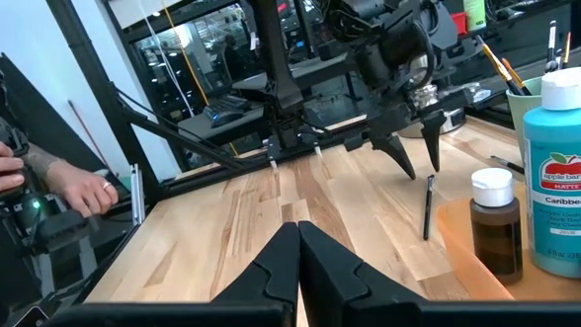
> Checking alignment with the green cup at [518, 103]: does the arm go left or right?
Right
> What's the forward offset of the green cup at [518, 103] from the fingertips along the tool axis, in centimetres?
Roughly 27.9 centimetres
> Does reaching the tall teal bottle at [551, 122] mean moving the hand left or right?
Right
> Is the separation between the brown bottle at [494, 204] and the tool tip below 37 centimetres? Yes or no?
Yes
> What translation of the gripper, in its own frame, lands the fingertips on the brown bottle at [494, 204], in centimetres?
Right 16.2 centimetres, down 5.0 centimetres and forward 12.9 centimetres
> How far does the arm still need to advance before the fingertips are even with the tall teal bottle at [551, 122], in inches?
Roughly 4.8 inches
